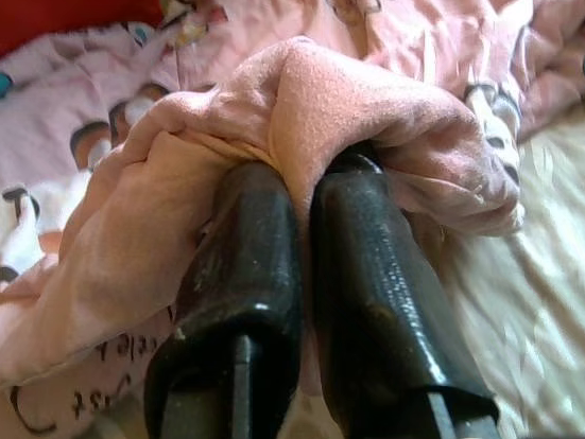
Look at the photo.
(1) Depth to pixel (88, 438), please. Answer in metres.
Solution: about 0.300 metres
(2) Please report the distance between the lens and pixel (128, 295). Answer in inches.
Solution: about 4.6 inches
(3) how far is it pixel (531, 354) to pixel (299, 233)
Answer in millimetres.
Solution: about 339 millimetres
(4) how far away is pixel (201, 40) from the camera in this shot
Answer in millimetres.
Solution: about 518 millimetres
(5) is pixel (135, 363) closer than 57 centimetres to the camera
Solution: yes
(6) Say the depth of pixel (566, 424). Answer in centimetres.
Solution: about 31.2 centimetres
